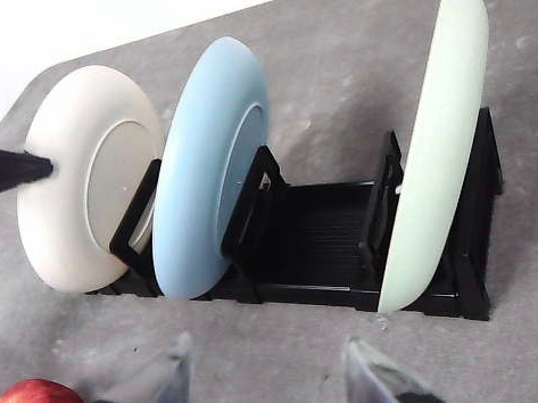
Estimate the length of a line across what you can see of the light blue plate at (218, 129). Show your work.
Real size ≈ 18.0 cm
Edges: (169, 296), (244, 46)
Size in the image = sqrt((244 - 169)^2 + (296 - 46)^2) = 261 px
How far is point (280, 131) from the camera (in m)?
0.551
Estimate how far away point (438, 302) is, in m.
0.344
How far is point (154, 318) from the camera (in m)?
0.480
